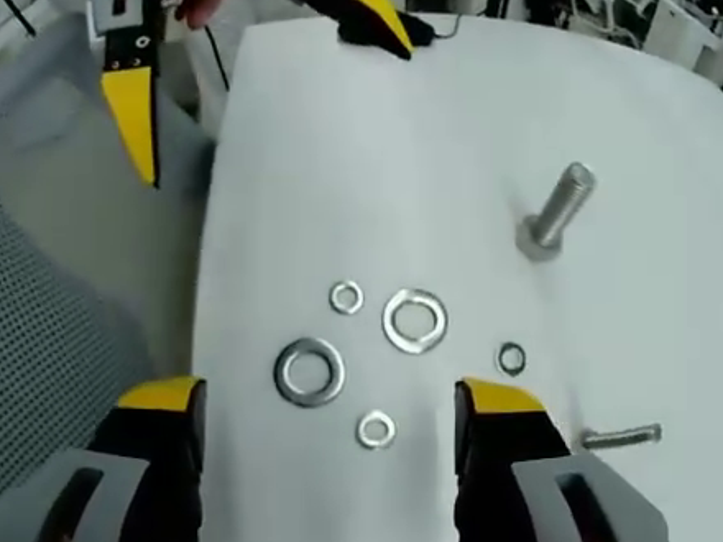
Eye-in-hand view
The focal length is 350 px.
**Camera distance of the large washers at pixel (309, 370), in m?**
The depth is 0.173 m.

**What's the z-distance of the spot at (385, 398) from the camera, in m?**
That's 0.167 m.

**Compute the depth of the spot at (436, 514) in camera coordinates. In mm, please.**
Depth: 138 mm.

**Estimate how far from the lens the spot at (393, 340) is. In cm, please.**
Maybe 18.1 cm.

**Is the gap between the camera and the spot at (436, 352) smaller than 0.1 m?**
no

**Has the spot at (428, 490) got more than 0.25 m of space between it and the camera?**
no

